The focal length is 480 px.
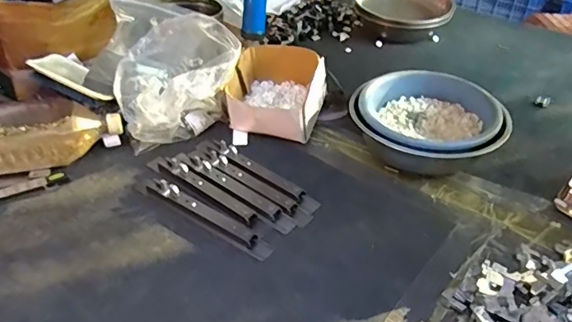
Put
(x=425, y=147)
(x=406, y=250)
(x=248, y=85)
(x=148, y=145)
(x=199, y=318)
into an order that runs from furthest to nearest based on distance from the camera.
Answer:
(x=248, y=85)
(x=148, y=145)
(x=425, y=147)
(x=406, y=250)
(x=199, y=318)

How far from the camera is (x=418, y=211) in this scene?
0.617 metres

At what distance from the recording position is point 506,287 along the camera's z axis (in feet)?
1.631

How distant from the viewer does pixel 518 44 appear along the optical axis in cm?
101.6

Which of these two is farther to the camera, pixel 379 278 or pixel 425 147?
pixel 425 147

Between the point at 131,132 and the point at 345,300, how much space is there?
39.9cm

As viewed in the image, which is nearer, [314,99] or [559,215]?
[559,215]

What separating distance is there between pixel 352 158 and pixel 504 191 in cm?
21.9

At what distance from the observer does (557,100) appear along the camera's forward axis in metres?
0.821

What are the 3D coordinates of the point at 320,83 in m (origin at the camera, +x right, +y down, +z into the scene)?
(0.055, -0.122, 0.754)

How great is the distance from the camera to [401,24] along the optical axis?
0.999 metres

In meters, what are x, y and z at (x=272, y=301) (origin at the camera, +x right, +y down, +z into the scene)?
(-0.015, 0.147, 0.498)

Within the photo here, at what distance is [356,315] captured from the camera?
487 mm

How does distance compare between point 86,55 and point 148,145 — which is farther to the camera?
point 86,55

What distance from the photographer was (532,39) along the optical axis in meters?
1.031

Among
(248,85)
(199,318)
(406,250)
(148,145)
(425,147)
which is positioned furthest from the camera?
(248,85)

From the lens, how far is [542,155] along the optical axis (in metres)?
0.713

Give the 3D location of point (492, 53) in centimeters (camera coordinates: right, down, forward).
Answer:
(42.5, -22.0, 97.7)

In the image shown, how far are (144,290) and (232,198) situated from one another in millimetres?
163

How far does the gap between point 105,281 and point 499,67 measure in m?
0.804

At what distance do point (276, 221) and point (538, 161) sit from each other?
411 millimetres

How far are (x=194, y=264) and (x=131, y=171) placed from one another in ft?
0.670

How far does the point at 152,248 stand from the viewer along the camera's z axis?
56.2cm
